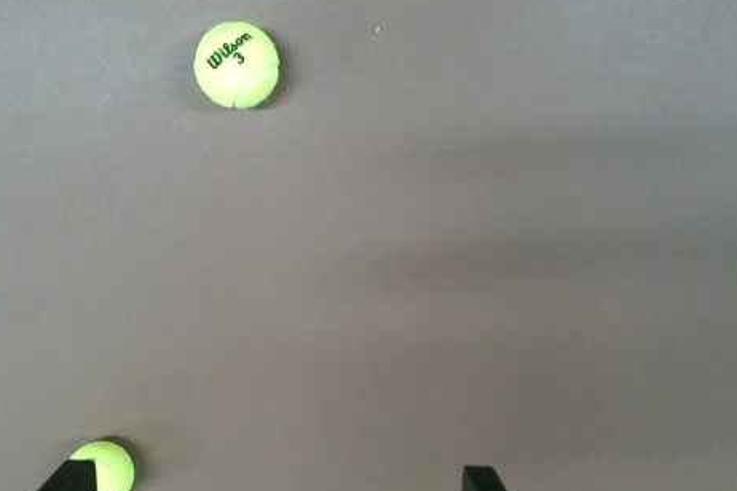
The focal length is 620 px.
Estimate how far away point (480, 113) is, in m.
0.550
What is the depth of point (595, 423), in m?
0.634
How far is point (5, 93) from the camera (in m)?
0.545
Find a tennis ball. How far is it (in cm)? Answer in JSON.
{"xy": [238, 56], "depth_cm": 48.0}
